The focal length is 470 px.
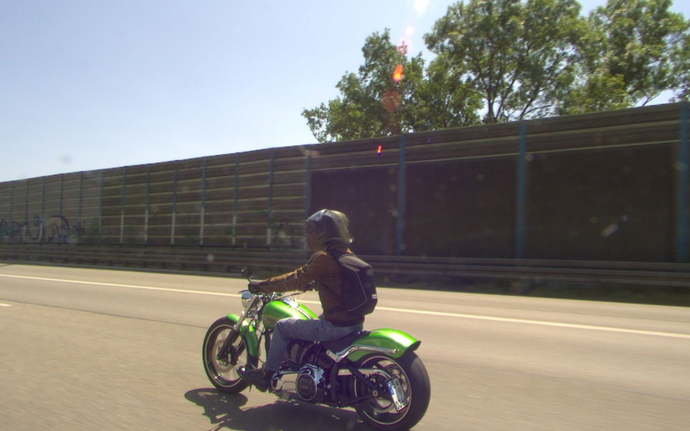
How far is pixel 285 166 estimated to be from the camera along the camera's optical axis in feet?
62.4

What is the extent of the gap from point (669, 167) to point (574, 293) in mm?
4002

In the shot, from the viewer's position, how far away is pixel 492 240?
47.1ft

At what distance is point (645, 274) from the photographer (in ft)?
36.2

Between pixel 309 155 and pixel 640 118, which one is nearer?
pixel 640 118

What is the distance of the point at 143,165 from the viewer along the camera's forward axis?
24.1m

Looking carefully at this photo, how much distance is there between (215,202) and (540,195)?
13.7 m

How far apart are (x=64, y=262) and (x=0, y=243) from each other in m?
11.0

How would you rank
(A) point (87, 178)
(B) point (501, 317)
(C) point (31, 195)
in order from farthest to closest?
(C) point (31, 195) > (A) point (87, 178) > (B) point (501, 317)

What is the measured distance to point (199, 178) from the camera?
21737mm

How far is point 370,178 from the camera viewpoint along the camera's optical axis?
1680cm

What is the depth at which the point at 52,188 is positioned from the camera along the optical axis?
28595 mm

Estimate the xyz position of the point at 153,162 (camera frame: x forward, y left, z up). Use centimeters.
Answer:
(2358, 954, 254)

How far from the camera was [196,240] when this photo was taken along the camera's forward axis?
21.6 m

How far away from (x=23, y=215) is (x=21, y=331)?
2782 centimetres

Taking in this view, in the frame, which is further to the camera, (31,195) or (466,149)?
(31,195)

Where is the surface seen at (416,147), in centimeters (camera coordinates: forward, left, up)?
(1601, -246, 222)

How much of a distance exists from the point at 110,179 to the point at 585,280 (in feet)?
77.0

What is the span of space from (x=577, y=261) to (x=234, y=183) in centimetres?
1407

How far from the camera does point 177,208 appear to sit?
73.9ft

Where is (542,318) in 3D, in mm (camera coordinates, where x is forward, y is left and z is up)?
(8462, -3625, -1820)

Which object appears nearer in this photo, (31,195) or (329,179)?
(329,179)

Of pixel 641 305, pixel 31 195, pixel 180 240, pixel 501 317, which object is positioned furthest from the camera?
pixel 31 195
